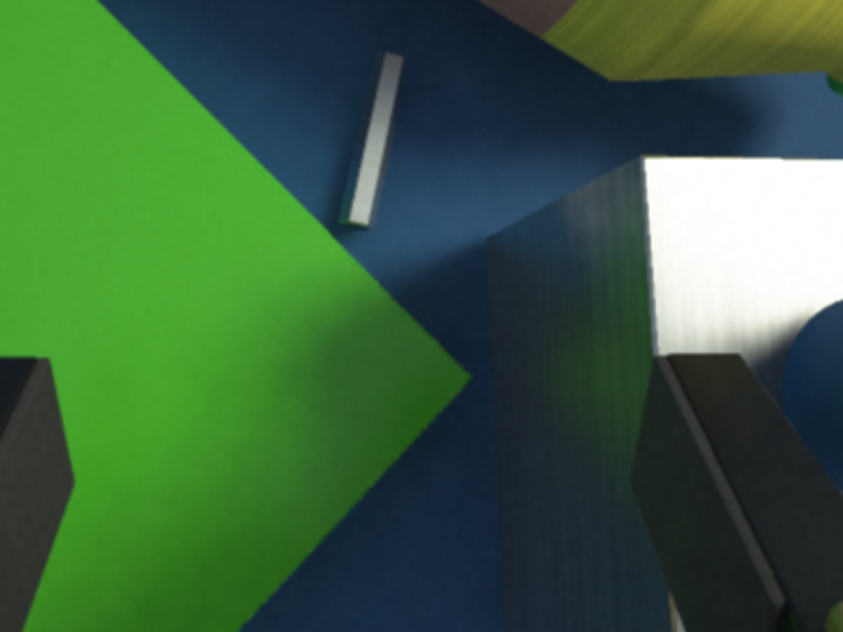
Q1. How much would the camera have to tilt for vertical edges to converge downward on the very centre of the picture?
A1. approximately 14 deg

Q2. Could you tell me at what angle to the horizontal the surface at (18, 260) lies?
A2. approximately 0 deg

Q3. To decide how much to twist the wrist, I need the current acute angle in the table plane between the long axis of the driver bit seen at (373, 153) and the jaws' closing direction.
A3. approximately 78 deg

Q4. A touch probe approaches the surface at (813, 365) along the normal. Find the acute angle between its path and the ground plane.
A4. approximately 0 deg

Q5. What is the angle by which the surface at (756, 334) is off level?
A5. approximately 0 deg

